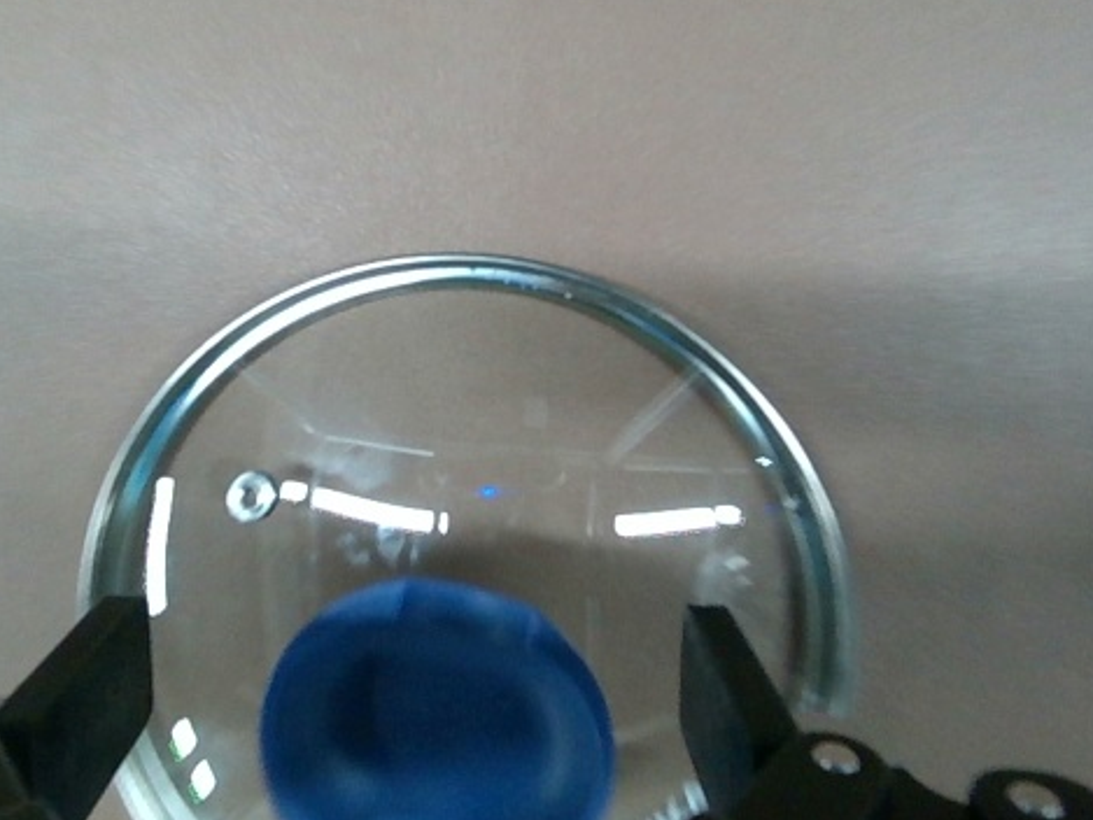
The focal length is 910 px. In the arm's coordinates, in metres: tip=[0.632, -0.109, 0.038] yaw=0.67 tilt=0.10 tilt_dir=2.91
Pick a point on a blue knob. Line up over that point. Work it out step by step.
Blue knob: at (436, 723)
Going straight down, the gripper lands at: (416, 654)
Offset right in the image ≈ 0.003 m
Offset up in the image ≈ -0.012 m
Image right, in the arm's axes = (cos(yaw), sin(yaw)) = (cos(0.67), sin(0.67)) = (0.784, 0.621)
Image up, in the arm's axes = (-sin(yaw), cos(yaw)) = (-0.621, 0.784)
Move = offset right × image right + offset up × image up = 0.003 × (0.784, 0.621) + (-0.012) × (-0.621, 0.784) = (0.010, -0.008) m
New position = tip + move = (0.632, -0.109) + (0.010, -0.008) = (0.642, -0.117) m
Length of the move = √(0.010² + (-0.008)²) = 0.013 m
Already lined up (within 0.02 m)? 0.013 < 0.02, so yes
